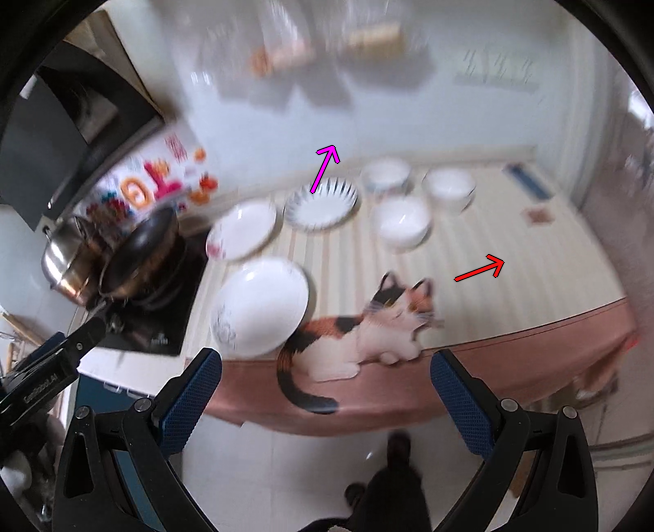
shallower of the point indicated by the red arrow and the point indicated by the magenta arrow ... point indicated by the red arrow
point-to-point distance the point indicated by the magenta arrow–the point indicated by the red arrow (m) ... 0.471
